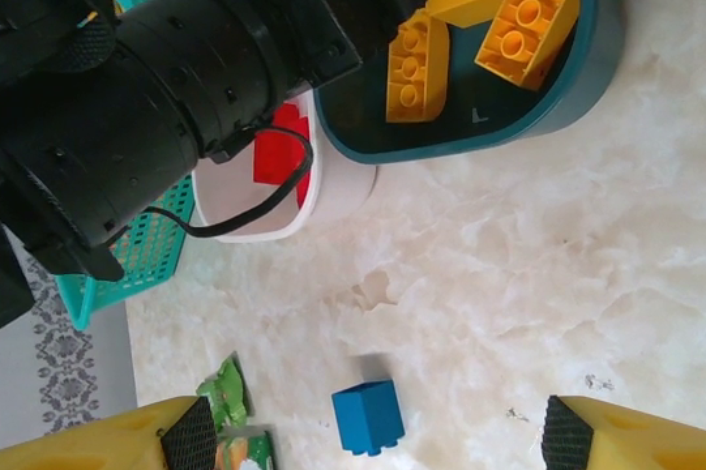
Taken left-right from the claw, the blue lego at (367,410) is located 0.6 cm to the left.
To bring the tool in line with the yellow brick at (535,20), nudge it right.
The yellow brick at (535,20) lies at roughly 24.3 cm from the camera.
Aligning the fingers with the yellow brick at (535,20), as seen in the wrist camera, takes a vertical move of 5.6 cm up.
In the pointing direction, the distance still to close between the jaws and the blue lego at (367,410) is 18.2 cm.
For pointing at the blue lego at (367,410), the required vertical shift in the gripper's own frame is down.
